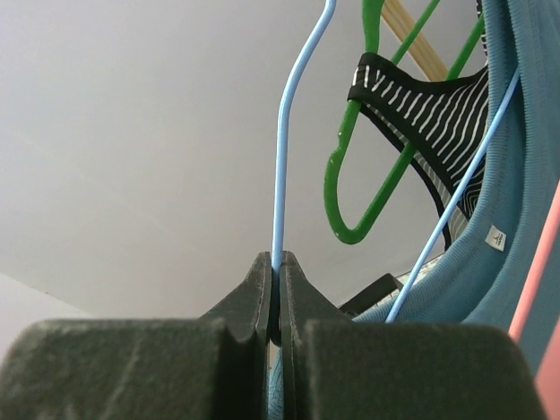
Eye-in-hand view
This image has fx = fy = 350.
1. please estimate depth for point column 225, row 98
[A] 112.8 centimetres
[B] 57.2 centimetres
[B] 57.2 centimetres
2. So how far away from us is point column 435, row 343 in this picture?
[A] 5.9 centimetres
[B] 1.8 centimetres
[C] 3.3 centimetres
[C] 3.3 centimetres
3. What's the depth of point column 166, row 362 in this frame?
3.2 centimetres
4. In terms of depth, which comes first from the camera: point column 25, row 312 or point column 220, row 18?
[A] point column 220, row 18
[B] point column 25, row 312
[A] point column 220, row 18
5. Based on this photo, what's the distance between point column 225, row 98 and point column 435, row 343?
[A] 8.9 centimetres
[B] 31.1 centimetres
[C] 16.6 centimetres
[D] 58.2 centimetres
[D] 58.2 centimetres
